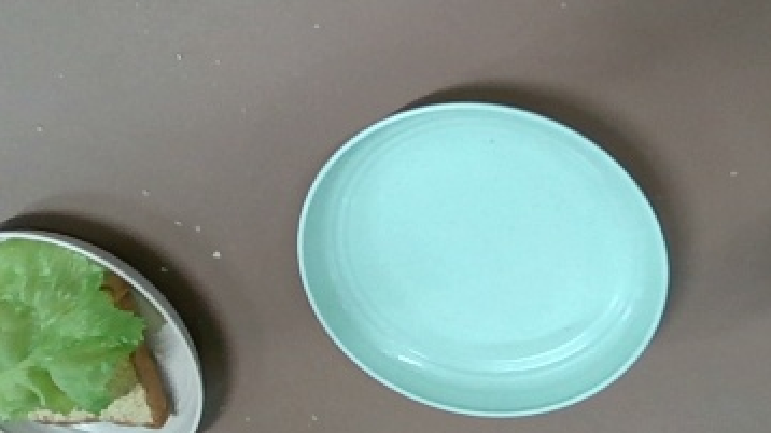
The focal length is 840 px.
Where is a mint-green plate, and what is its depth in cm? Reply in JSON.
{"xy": [481, 253], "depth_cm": 46.6}
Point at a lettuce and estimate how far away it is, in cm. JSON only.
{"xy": [35, 339], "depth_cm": 53.9}
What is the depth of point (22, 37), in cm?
47.0
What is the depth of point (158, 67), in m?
0.460
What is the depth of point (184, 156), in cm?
48.5
